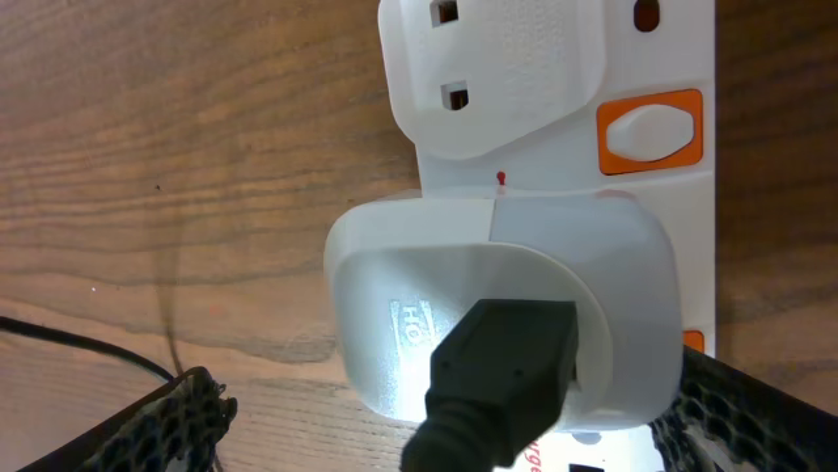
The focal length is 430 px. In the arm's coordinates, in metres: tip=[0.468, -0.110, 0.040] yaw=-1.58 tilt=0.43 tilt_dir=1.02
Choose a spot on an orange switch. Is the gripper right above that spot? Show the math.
Orange switch: pixel (651, 131)
Where the gripper would land: (414, 389)
Offset right in the picture: about 0.043 m
Offset up in the picture: about 0.055 m
Picture right, in the arm's axes = (cos(yaw), sin(yaw)) = (cos(-1.58), sin(-1.58)) = (-0.009, -1.000)
Picture up, in the arm's axes = (-sin(yaw), cos(yaw)) = (1.000, -0.009)
Move = offset right * picture right + offset up * picture up = 0.043 * (-0.009, -1.000) + 0.055 * (1.000, -0.009) = (0.055, -0.043) m
Target = tip + move = (0.468, -0.110) + (0.055, -0.043) = (0.523, -0.153) m
Distance to move = sqrt(0.055^2 + (-0.043)^2) = 0.070 m
Lined up (within 0.02 m)? 0.070 >= 0.02, so no
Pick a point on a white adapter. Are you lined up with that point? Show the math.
White adapter: pixel (550, 269)
Where the gripper would land: (414, 389)
Offset right in the picture: about 0.028 m
Offset up in the picture: about 0.033 m
Picture right, in the arm's axes = (cos(yaw), sin(yaw)) = (cos(-1.58), sin(-1.58)) = (-0.009, -1.000)
Picture up, in the arm's axes = (-sin(yaw), cos(yaw)) = (1.000, -0.009)
Move = offset right * picture right + offset up * picture up = 0.028 * (-0.009, -1.000) + 0.033 * (1.000, -0.009) = (0.033, -0.028) m
Target = tip + move = (0.468, -0.110) + (0.033, -0.028) = (0.501, -0.138) m
Distance to move = sqrt(0.033^2 + (-0.028)^2) = 0.043 m
Lined up (within 0.02 m)? 0.043 >= 0.02, so no
